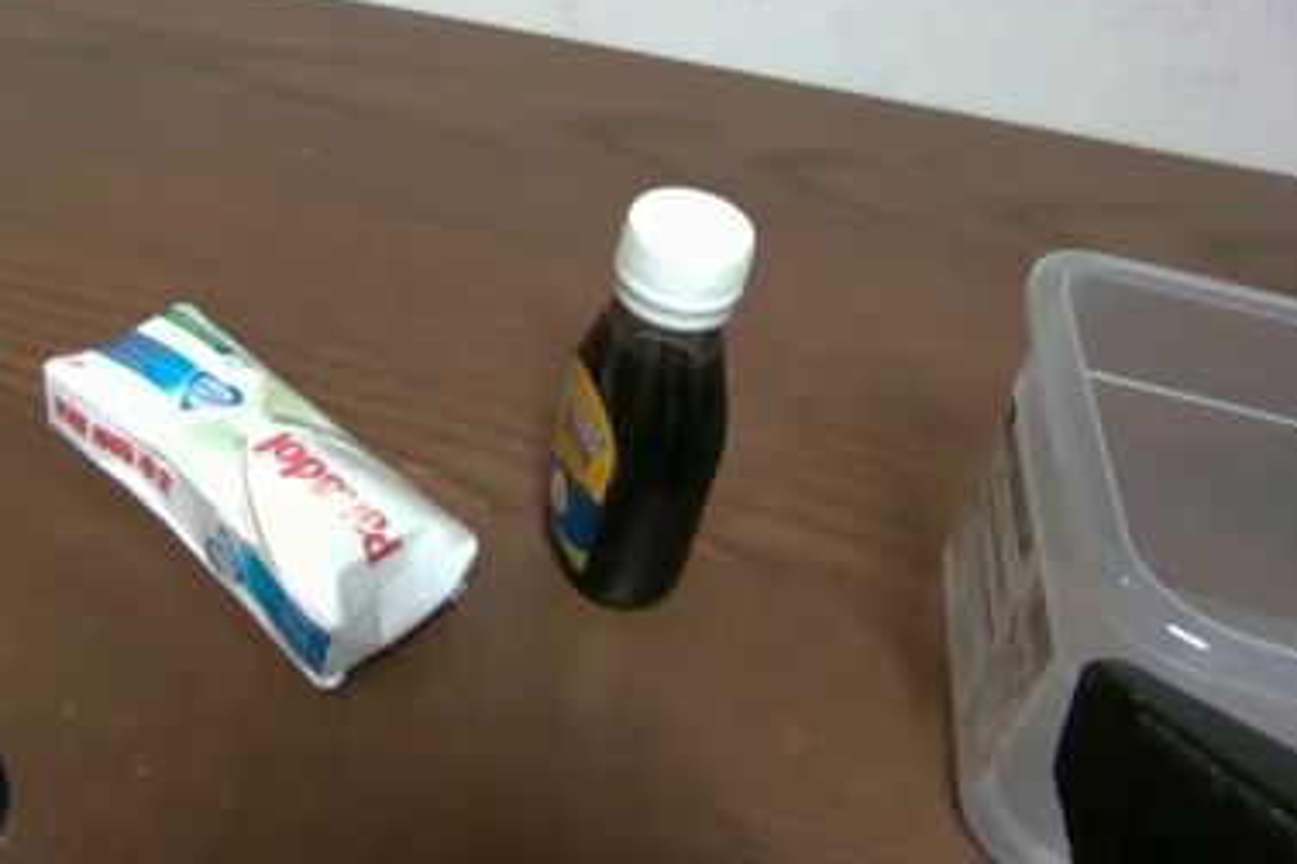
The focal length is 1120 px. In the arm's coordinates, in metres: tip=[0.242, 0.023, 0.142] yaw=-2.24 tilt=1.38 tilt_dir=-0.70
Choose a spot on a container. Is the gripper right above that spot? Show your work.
Container: at (1278, 518)
Going straight down, the gripper lands: below the image
Gap right in the image ≈ 0.233 m
Gap up in the image ≈ 0.159 m
Image right, in the arm's axes = (cos(yaw), sin(yaw)) = (cos(-2.24), sin(-2.24)) = (-0.620, -0.784)
Image up, in the arm's axes = (-sin(yaw), cos(yaw)) = (0.784, -0.620)
Move = gap right · image right + gap up · image up = 0.233 · (-0.620, -0.784) + 0.159 · (0.784, -0.620) = (-0.020, -0.281) m
Target = tip + move = (0.242, 0.023) + (-0.020, -0.281) = (0.222, -0.258) m
Distance to move = √((-0.020)² + (-0.281)²) = 0.282 m
Lined up (within 0.02 m)? 0.282 ≥ 0.02, so no
